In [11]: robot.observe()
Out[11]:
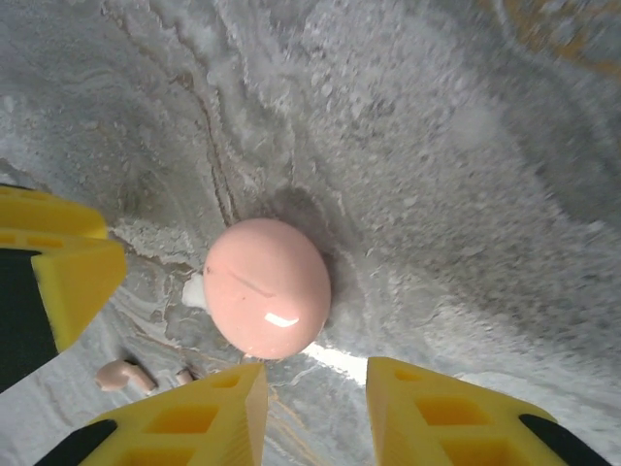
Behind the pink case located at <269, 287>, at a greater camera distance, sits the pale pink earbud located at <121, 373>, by 7.9 centimetres.
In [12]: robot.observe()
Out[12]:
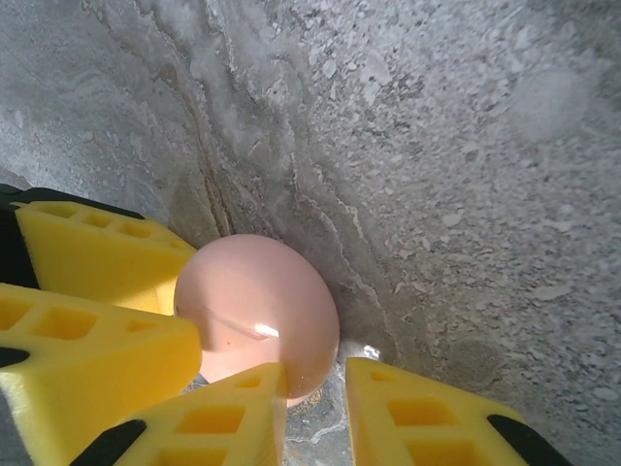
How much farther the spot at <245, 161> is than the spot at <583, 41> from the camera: 5.2 centimetres.
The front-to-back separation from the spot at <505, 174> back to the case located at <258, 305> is 2.1 centimetres.
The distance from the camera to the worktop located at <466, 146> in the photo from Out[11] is 10.5 centimetres.
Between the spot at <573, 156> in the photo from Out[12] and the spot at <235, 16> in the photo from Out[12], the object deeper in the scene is the spot at <235, 16> in the photo from Out[12].
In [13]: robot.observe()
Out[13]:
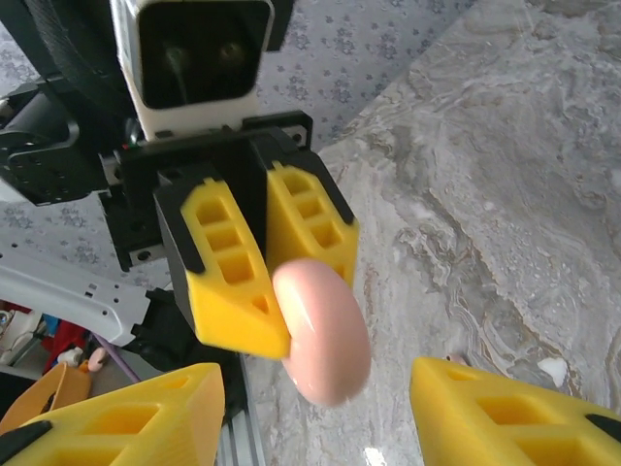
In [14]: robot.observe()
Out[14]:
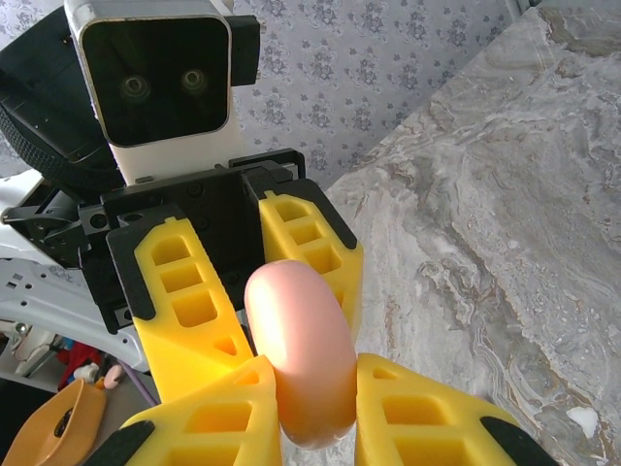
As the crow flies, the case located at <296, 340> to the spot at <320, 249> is 4.8 centimetres.
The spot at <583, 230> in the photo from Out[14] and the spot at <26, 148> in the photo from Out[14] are 44.3 centimetres apart.
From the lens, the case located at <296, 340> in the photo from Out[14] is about 8.0 centimetres away.
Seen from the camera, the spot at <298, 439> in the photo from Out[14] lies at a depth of 8.4 centimetres.
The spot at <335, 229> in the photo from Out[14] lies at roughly 13.1 centimetres from the camera.
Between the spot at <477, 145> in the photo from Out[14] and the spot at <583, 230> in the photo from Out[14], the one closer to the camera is the spot at <583, 230> in the photo from Out[14].
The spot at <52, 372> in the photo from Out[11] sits 24.6 centimetres from the camera.
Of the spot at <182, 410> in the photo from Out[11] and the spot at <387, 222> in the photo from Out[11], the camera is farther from the spot at <387, 222> in the photo from Out[11].
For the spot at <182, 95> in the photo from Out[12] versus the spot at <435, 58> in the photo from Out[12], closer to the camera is the spot at <435, 58> in the photo from Out[12].
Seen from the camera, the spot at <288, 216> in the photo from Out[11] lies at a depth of 13.8 centimetres.
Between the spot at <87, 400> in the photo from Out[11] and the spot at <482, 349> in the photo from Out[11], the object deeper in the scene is the spot at <87, 400> in the photo from Out[11].
